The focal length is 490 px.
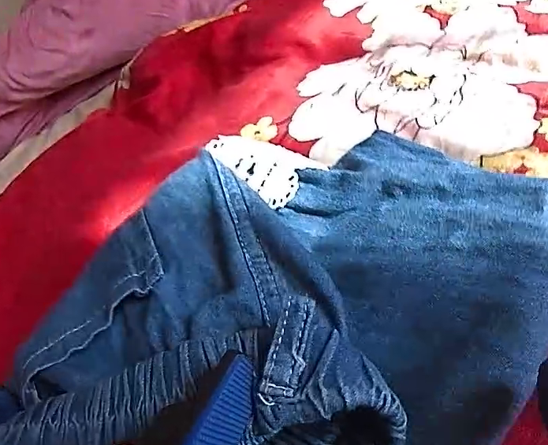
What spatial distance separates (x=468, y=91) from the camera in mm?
225

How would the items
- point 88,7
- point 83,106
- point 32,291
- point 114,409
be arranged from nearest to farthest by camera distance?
point 114,409, point 32,291, point 88,7, point 83,106

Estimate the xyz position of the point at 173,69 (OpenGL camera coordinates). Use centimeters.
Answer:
(-9.5, 13.4, -41.3)

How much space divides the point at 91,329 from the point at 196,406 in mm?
93

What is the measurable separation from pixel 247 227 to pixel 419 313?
67 millimetres

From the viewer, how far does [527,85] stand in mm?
211

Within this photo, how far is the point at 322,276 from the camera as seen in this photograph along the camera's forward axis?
0.504 ft

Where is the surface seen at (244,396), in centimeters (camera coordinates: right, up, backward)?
(-0.8, -4.1, -11.1)

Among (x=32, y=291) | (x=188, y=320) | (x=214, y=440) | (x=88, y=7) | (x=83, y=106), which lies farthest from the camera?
(x=83, y=106)

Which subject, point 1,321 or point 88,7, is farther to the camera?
point 88,7

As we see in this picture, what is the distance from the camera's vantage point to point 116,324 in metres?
0.169

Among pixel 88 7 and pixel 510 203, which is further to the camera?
pixel 88 7

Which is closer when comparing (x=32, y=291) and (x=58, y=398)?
(x=58, y=398)

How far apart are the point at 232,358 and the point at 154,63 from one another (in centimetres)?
38.3

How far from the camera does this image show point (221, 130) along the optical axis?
310 mm

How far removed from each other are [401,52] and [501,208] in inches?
6.56

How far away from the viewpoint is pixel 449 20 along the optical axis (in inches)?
11.19

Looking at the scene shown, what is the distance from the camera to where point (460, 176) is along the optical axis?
16.0cm

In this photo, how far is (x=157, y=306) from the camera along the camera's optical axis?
16.4 cm

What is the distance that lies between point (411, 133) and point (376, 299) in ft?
0.338

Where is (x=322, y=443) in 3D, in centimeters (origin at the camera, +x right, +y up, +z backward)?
(1.0, -5.6, -11.4)

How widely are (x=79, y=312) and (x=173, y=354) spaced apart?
6.5 centimetres

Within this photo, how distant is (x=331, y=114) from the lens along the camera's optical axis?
0.263 metres
